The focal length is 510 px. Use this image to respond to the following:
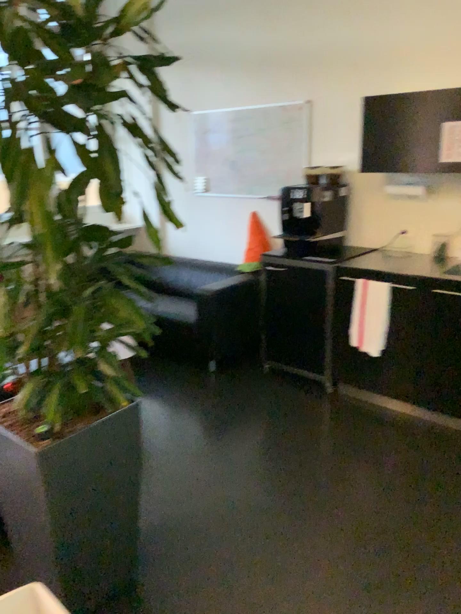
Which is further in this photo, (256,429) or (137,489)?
(256,429)

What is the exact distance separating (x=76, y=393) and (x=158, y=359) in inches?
97.2

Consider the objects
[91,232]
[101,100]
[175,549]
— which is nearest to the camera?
[101,100]

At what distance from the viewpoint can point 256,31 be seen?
3.59 metres

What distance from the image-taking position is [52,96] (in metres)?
1.38

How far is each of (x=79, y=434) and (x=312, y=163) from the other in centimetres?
279

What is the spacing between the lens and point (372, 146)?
3.07 metres

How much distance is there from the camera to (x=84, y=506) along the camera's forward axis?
1.69 m

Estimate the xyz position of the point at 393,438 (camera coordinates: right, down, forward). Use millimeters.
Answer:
(926, 783, 2869)

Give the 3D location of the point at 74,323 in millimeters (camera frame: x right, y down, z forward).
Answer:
(-484, 74, 1588)

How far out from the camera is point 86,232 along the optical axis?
161 cm

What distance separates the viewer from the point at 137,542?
2086 mm

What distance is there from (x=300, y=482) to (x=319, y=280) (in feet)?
4.20

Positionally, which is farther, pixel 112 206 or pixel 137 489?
pixel 137 489

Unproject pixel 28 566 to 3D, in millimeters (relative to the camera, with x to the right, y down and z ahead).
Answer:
(-681, 903, 1726)

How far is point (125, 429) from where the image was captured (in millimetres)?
1780

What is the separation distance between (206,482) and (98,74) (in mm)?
1918

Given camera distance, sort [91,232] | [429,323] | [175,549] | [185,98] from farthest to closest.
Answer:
[185,98], [429,323], [175,549], [91,232]

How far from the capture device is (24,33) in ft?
4.66

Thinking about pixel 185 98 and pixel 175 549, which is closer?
pixel 175 549

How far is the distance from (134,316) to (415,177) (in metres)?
2.38

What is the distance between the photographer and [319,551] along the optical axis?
2068 millimetres

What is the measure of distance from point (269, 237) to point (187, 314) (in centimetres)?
97
